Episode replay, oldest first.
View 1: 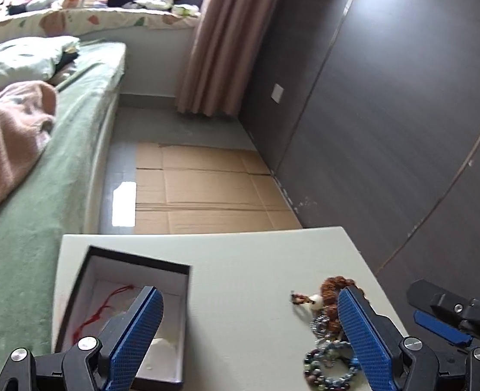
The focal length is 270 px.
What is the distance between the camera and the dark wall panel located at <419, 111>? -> About 60.6 cm
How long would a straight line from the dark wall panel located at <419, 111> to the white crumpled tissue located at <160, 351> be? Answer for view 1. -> About 80.8 cm
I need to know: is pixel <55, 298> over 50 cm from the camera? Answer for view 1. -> Nope
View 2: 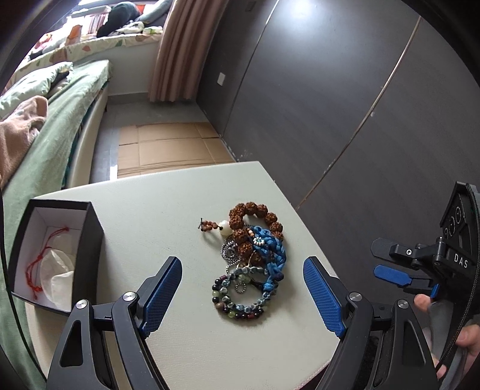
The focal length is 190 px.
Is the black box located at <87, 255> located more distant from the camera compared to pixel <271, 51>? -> Nope
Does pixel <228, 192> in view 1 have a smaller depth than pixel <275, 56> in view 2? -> Nope
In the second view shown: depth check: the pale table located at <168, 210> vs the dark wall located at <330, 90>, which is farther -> The dark wall
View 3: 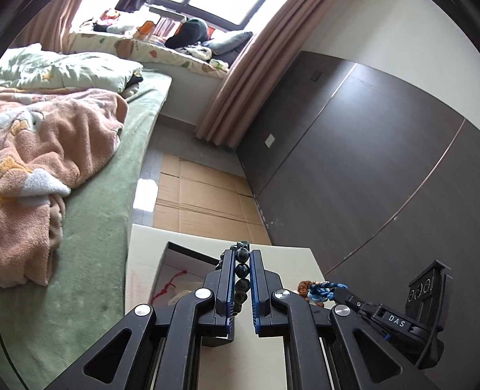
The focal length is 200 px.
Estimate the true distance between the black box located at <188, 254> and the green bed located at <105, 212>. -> About 16.5 cm
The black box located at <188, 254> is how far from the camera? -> About 25.5 cm
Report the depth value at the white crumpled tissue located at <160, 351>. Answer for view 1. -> About 19.9 cm
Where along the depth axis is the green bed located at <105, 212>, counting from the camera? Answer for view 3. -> About 27.4 cm
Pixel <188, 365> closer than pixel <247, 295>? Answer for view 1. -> Yep
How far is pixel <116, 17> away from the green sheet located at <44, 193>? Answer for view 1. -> About 140.0 cm
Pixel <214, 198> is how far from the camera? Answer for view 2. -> About 27.5 cm
